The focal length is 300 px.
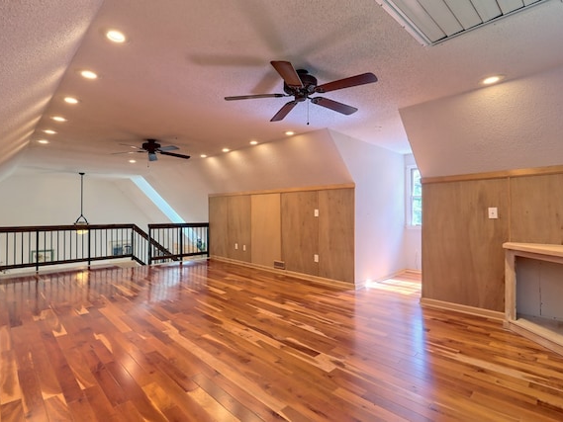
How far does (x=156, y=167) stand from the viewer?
7.86 metres

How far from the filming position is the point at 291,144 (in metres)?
5.01

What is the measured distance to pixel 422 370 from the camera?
7.93 feet

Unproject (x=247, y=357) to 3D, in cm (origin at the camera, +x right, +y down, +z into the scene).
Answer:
(-30, 128, 258)

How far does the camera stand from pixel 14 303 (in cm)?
388

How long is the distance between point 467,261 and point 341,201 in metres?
2.01

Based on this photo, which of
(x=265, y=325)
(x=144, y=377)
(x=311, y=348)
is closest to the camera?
(x=144, y=377)

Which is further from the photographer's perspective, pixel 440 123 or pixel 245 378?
pixel 440 123

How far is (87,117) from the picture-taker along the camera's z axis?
12.2 ft

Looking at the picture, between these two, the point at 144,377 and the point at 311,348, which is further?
the point at 311,348

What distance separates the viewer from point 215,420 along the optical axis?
179 centimetres

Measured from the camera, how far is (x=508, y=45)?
2.23m

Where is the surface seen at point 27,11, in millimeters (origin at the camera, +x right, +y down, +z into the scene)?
(-1126, -883, 1269)

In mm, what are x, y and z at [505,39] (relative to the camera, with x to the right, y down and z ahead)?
(1567, -1211, 2135)

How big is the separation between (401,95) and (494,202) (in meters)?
1.78

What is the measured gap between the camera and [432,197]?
161 inches

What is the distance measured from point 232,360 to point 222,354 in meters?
0.14

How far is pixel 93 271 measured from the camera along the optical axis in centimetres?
590

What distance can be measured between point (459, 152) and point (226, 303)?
3.54 metres

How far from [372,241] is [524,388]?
3.26 m

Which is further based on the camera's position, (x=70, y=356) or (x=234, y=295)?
(x=234, y=295)

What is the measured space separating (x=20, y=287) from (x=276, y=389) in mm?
4964

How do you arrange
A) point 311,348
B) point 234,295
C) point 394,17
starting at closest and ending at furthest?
point 394,17 → point 311,348 → point 234,295
